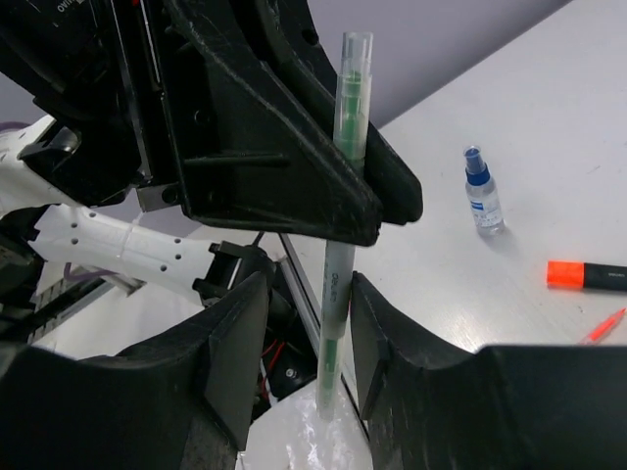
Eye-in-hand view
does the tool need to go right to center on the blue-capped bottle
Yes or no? yes
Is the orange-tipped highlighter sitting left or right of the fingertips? right
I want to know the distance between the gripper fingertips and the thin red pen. 343 mm
